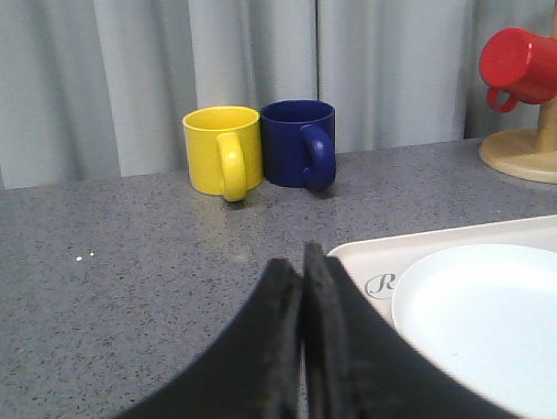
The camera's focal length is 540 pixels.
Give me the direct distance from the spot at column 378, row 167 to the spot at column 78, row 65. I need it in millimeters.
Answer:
387 mm or so.
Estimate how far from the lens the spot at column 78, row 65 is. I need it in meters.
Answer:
Depth: 0.658 m.
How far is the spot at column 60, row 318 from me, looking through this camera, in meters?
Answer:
Close to 0.448 m.
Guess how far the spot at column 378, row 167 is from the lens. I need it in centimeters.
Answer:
Estimated at 66.3 cm.
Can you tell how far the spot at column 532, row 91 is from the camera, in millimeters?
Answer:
554 mm, roughly.
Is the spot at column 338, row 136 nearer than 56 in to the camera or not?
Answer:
Yes.
